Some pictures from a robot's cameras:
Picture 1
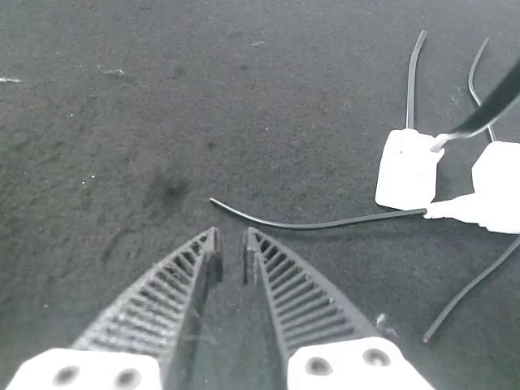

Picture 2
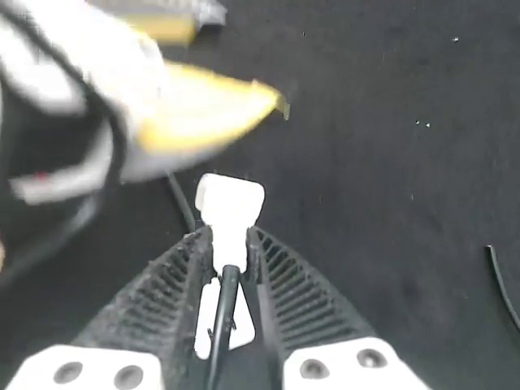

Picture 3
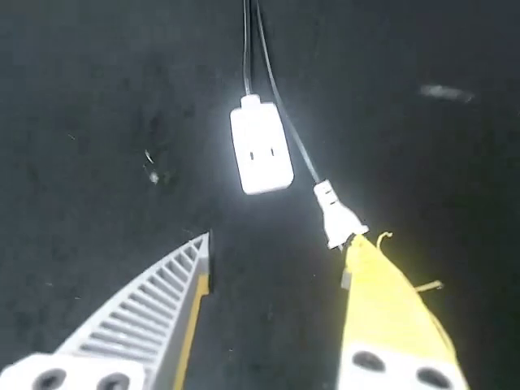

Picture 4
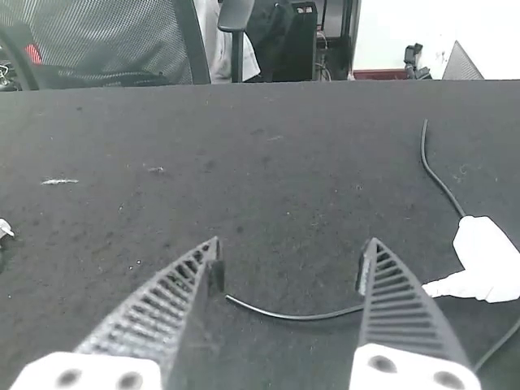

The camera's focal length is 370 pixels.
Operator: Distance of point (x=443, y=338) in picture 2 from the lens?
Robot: About 20.6 centimetres.
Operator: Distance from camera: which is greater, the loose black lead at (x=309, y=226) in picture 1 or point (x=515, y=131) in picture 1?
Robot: Point (x=515, y=131) in picture 1.
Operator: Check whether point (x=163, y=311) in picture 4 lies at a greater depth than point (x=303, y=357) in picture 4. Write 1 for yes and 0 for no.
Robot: 0
